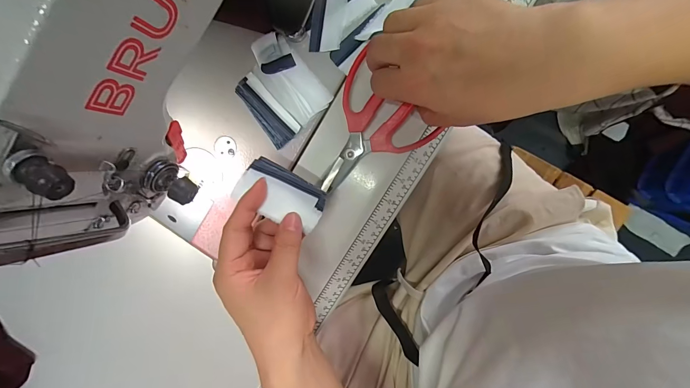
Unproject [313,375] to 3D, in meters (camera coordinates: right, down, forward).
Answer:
(-0.028, 0.158, 0.276)

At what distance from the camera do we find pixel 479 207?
1.451ft

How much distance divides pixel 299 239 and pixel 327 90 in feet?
0.496

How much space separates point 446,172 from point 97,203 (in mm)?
391

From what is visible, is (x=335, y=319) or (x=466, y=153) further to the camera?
(x=335, y=319)

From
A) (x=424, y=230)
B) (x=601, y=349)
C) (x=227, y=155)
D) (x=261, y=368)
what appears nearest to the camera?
(x=601, y=349)

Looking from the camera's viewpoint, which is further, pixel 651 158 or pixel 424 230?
pixel 651 158

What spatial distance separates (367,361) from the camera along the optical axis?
49.5 cm

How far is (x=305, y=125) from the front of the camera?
1.067 feet

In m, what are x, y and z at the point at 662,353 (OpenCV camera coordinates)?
(0.185, 0.093, 0.185)

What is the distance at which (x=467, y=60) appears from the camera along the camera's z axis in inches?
8.12

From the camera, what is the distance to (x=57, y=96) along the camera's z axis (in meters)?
0.138

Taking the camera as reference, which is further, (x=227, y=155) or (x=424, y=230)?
(x=424, y=230)

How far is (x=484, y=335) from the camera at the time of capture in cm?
31.4

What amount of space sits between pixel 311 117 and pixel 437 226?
0.268m

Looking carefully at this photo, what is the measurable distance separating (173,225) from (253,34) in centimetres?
22.4

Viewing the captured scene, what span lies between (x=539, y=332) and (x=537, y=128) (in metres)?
0.918

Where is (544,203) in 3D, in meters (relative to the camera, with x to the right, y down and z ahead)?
(0.264, 0.013, 0.421)

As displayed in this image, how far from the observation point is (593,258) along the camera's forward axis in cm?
39.0

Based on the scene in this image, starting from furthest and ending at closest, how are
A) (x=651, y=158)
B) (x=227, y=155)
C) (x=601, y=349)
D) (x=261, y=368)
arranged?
1. (x=651, y=158)
2. (x=227, y=155)
3. (x=261, y=368)
4. (x=601, y=349)

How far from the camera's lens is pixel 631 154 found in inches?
36.02

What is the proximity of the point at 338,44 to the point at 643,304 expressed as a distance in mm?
317

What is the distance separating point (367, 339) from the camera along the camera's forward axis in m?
0.504
